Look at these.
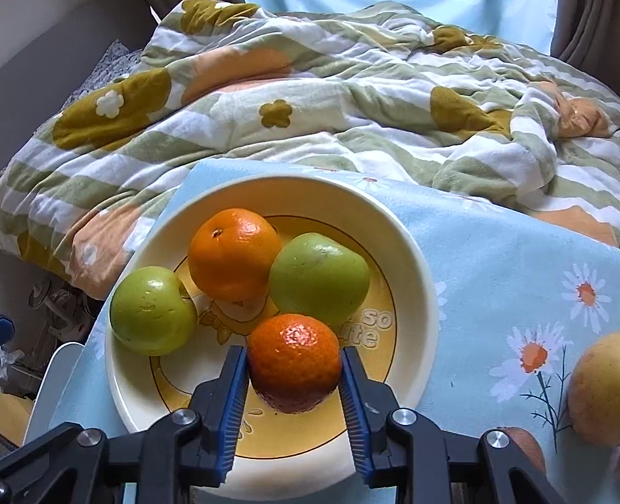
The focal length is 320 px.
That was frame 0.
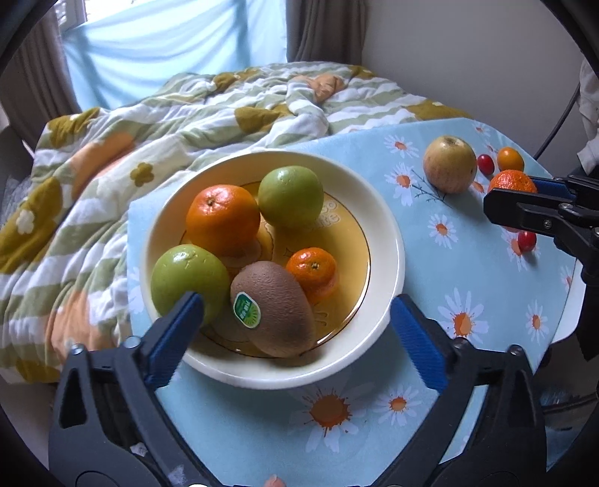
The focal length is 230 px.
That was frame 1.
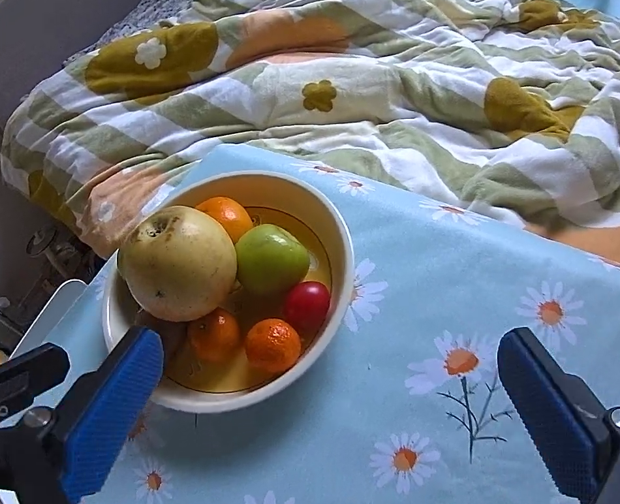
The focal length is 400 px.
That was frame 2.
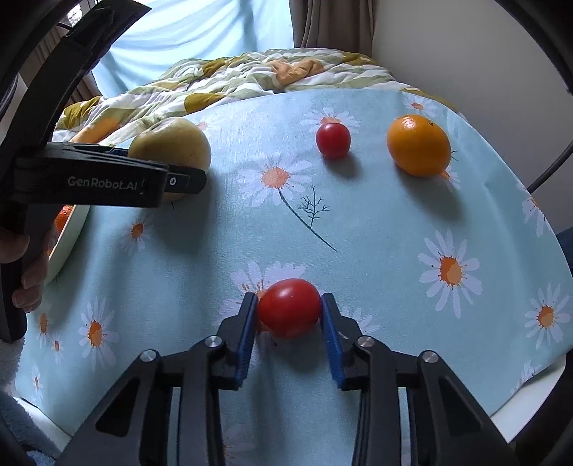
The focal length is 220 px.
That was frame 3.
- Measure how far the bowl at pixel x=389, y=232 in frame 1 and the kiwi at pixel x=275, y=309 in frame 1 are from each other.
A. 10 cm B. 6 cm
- A.
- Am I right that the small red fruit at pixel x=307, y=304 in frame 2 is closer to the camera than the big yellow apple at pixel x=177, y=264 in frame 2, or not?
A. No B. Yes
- A.
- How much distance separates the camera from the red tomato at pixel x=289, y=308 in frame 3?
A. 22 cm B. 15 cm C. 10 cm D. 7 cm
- C.
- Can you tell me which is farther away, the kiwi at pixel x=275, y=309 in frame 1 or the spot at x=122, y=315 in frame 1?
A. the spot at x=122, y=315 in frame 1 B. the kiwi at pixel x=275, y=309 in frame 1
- A.
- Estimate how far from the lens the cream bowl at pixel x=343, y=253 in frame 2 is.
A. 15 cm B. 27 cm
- B.
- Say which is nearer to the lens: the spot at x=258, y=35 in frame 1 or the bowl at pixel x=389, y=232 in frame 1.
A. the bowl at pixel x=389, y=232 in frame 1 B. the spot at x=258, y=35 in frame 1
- A.
